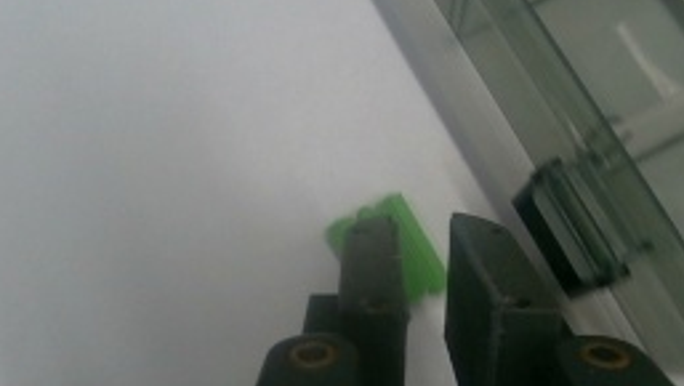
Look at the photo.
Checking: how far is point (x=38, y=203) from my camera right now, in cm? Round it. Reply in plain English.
Point (x=38, y=203) lies at roughly 15 centimeters from the camera.
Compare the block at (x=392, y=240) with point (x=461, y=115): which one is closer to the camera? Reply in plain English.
Weighing the block at (x=392, y=240) against point (x=461, y=115) for camera distance, the nearer is the block at (x=392, y=240).
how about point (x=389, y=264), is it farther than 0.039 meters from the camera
yes
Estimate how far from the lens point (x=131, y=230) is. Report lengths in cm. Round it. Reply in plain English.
In camera coordinates, point (x=131, y=230) has a depth of 15 centimeters.
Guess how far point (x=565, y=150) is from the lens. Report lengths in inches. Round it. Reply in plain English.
Relative to the camera, point (x=565, y=150) sits at a depth of 4 inches.
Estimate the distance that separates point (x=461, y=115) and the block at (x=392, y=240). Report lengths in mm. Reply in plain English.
Measured point to point, point (x=461, y=115) and the block at (x=392, y=240) are 63 millimeters apart.
